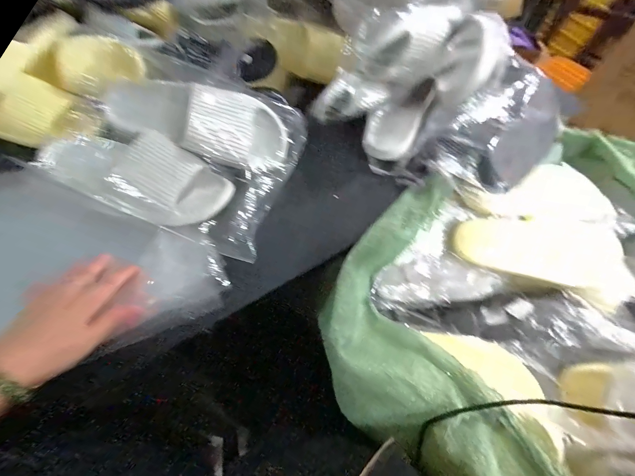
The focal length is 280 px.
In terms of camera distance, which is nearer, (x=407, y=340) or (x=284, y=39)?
(x=407, y=340)

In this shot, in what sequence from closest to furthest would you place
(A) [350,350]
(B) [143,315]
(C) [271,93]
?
(B) [143,315] → (A) [350,350] → (C) [271,93]

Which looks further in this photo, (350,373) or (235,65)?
(235,65)

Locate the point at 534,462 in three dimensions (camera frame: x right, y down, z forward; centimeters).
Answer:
(21.8, 22.6, 28.5)

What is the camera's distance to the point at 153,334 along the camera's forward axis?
0.34 meters

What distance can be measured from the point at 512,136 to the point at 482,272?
239mm

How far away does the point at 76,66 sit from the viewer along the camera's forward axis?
484mm

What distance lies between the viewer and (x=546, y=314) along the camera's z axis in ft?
1.53

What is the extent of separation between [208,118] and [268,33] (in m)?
0.23

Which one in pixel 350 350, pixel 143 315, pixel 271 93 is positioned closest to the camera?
pixel 143 315

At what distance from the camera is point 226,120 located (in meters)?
0.45

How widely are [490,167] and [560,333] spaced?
280 millimetres

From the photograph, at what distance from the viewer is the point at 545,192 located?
1.848 ft

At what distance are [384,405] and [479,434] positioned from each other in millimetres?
104

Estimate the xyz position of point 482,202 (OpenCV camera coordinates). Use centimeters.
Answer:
(33.4, -7.1, 57.3)

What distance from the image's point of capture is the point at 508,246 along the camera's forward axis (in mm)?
565

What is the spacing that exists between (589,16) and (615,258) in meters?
2.24

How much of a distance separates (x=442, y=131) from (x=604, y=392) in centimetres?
42.1

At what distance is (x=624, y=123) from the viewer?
42.94 inches

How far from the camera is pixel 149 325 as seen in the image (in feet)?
1.11

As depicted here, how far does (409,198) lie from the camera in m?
0.46

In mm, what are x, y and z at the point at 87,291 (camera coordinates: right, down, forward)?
(-271, 64, 335)

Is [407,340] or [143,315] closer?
[143,315]
